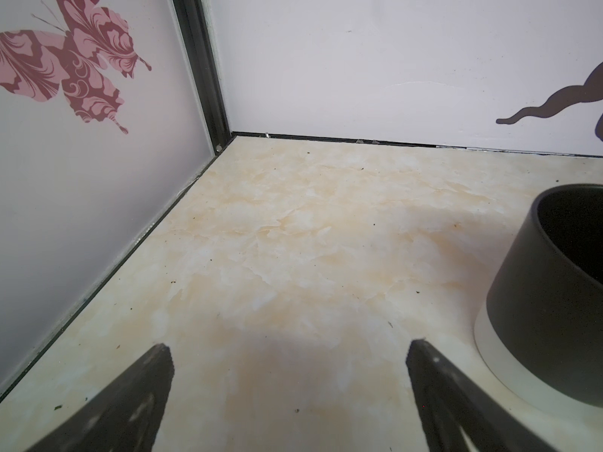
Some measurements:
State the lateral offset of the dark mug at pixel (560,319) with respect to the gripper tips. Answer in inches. Right: 5.1 inches.
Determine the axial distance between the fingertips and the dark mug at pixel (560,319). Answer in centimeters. 2.3 centimeters.
